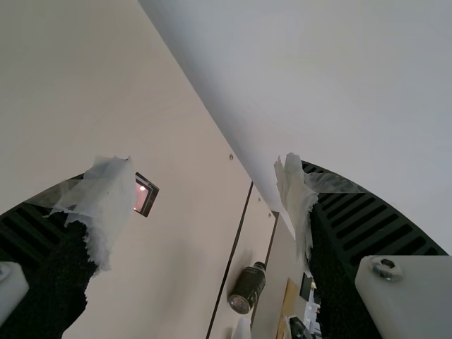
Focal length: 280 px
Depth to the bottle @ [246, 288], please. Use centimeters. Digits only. 74.8
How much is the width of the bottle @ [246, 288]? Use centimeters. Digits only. 7.9
